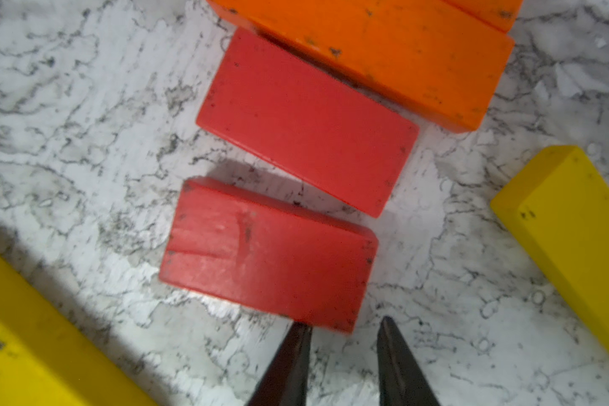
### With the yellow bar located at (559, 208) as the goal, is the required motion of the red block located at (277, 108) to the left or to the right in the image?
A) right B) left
A)

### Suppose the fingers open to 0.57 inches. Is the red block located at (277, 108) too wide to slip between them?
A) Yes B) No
A)

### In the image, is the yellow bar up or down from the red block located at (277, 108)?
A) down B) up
A)

